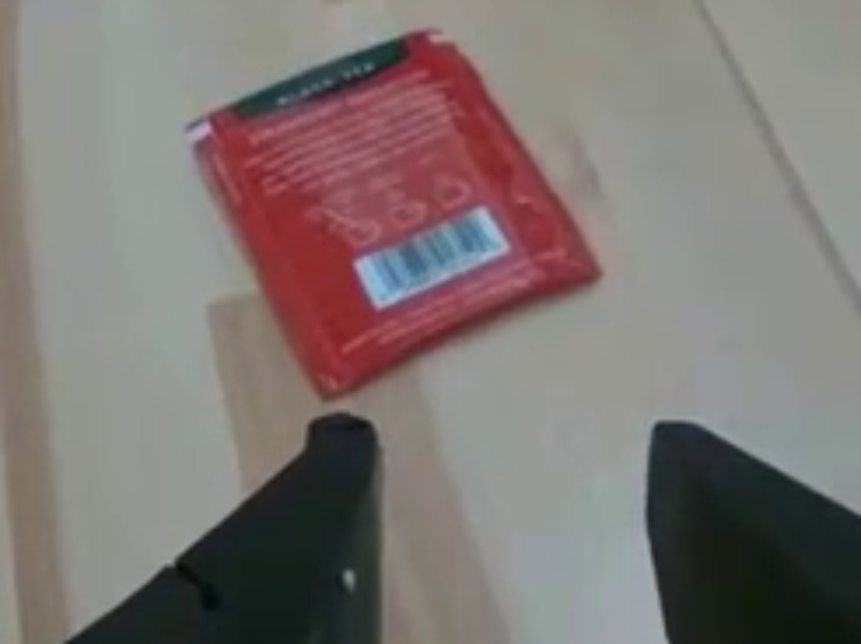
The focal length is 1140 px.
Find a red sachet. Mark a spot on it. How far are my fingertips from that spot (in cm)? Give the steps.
Where the fingertips would meet: pixel (519, 461), depth ≈ 10.9 cm
Red sachet: pixel (390, 211), depth ≈ 24.1 cm
Forward = object depth - fingertip depth = 24.1 - 10.9 = 13.2 cm
Right of the fingertips ≈ -1.4 cm
Down from the fingertips ≈ -3.0 cm
Straight-line distance = sqrt(forward^2 + right^2 + down^2) = sqrt(13.2^2 + (-1.4)^2 + (-3.0)^2) = 13.6 cm
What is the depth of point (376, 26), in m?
0.27
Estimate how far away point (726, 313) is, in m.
0.23
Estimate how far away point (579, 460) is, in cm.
21.8
